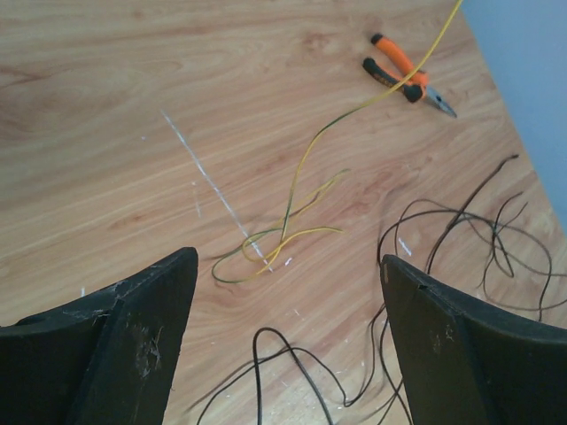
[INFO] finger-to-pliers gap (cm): 38.3
